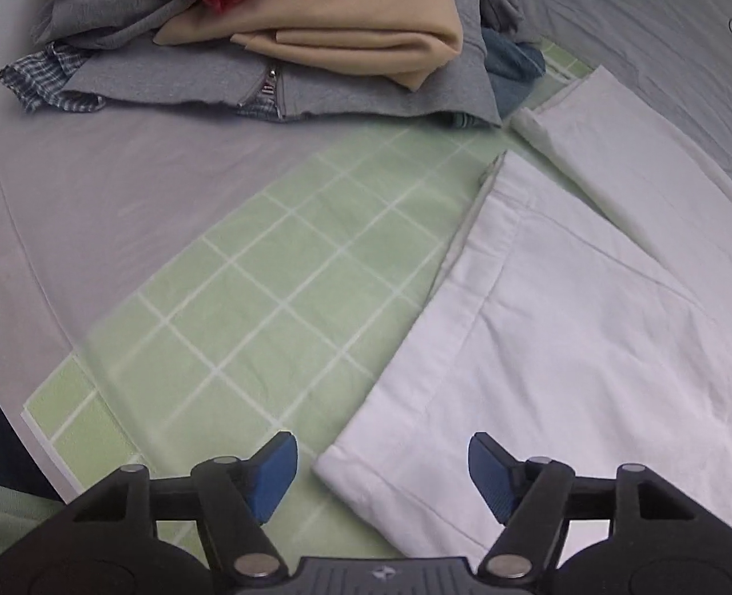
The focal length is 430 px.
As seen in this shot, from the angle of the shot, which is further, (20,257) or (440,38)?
(440,38)

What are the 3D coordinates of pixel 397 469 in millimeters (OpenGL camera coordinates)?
(13, -73, -171)

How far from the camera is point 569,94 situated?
402 mm

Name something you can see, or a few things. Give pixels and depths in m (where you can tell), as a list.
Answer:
- grey printed sheet (697, 10)
- white garment (583, 336)
- green grid mat (246, 296): 0.209 m

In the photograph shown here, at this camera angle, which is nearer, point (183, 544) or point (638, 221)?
point (183, 544)

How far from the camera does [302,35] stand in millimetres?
263

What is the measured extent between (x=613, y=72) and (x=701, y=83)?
134 mm

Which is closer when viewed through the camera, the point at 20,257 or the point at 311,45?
the point at 20,257

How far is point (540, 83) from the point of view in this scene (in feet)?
1.300

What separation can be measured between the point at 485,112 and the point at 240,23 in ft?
0.652

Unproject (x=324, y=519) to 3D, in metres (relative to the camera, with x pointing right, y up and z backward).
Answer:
(-0.019, -0.094, -0.164)

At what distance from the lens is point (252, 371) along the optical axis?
191mm

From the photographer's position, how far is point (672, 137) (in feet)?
1.461

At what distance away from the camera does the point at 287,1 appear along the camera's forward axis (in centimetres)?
25.1

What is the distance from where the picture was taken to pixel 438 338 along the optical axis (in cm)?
20.8

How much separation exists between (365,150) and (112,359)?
0.201 metres

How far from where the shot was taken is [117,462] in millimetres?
157

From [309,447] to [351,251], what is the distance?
0.353 feet
